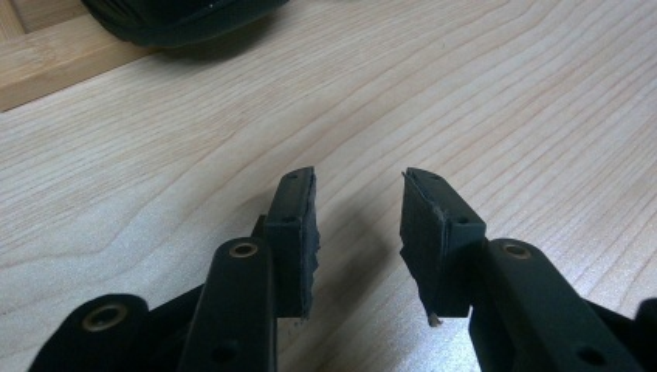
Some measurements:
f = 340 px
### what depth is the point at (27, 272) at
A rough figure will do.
10cm

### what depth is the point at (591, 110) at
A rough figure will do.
15cm

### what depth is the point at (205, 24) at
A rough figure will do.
11cm

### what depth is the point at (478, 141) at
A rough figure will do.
13cm

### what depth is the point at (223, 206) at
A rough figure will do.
12cm

